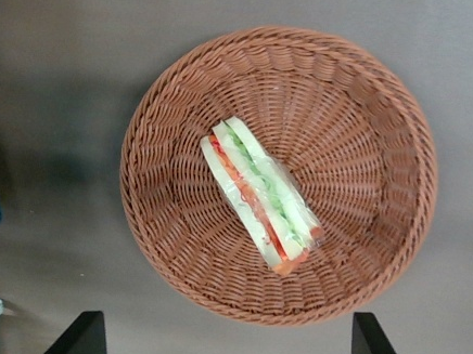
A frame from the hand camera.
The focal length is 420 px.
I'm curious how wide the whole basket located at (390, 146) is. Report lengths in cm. I'd say 29.0 centimetres.
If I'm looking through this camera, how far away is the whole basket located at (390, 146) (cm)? About 40.2 centimetres.
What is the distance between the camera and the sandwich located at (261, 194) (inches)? I'd estimate 14.0 inches.
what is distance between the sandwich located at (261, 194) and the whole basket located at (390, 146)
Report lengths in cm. Best guess: 13.8 centimetres.
